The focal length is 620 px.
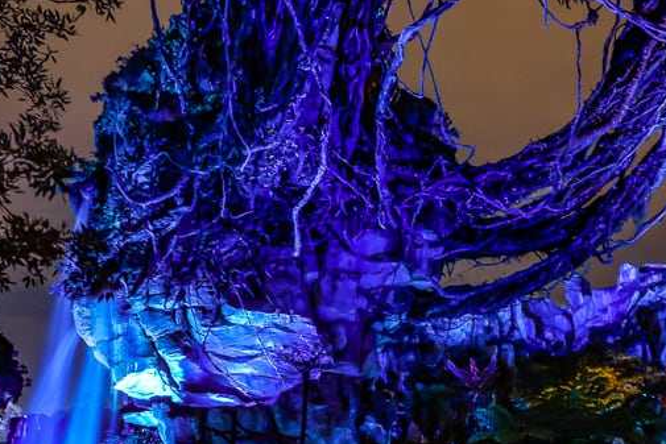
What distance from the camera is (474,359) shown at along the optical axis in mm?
27054

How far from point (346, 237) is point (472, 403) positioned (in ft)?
37.2

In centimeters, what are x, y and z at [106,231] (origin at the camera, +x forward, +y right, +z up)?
(1529, -545, -25)

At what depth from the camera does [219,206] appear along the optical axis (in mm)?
15020

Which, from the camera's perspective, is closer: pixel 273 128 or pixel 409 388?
pixel 273 128

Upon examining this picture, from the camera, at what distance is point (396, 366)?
25784 millimetres

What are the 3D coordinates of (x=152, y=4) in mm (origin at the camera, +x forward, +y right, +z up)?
(5398, -1496, 1799)

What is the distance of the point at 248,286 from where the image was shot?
16.4m

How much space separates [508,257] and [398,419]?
11.2 m

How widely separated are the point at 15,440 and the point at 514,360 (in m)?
23.8

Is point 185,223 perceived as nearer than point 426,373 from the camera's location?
Yes

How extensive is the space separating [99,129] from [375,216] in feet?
30.7

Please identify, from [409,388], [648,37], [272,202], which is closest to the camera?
[648,37]

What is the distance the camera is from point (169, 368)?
18568mm

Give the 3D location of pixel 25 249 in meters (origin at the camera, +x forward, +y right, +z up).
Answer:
(5.01, -2.41, -0.23)

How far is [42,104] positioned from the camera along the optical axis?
5.53 m

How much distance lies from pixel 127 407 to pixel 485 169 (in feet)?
54.7

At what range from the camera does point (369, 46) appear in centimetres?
1289

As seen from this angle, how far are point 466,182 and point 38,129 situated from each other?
9.34 meters

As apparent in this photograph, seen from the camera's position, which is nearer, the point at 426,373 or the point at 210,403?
the point at 210,403

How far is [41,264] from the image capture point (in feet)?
16.7

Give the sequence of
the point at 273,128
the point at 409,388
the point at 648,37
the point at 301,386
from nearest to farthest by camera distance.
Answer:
1. the point at 648,37
2. the point at 273,128
3. the point at 301,386
4. the point at 409,388

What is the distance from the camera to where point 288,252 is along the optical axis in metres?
16.4
